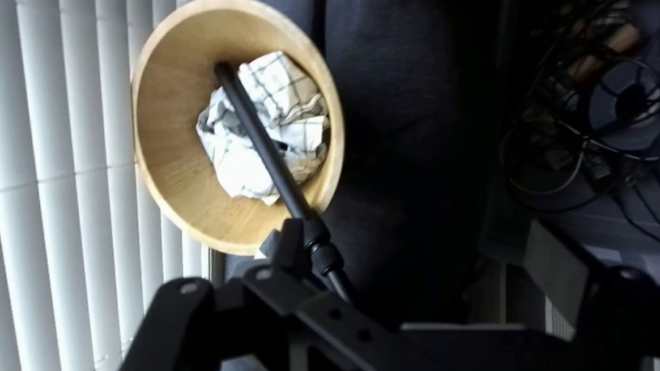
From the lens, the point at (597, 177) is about 75 cm away.
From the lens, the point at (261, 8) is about 45 cm away.
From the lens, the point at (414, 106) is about 58 cm away.
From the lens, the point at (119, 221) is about 59 cm away.
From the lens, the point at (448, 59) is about 57 cm away.
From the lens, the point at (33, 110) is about 46 cm away.
